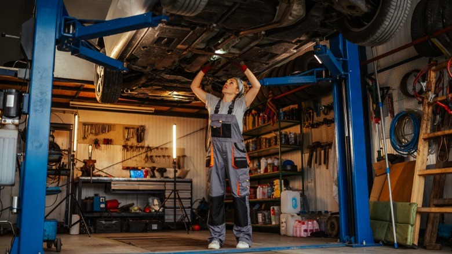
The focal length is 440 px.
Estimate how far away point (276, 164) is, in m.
7.426
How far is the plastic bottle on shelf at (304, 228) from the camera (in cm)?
584.0
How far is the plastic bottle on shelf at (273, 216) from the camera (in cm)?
680.9
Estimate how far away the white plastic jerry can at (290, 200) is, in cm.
641.0
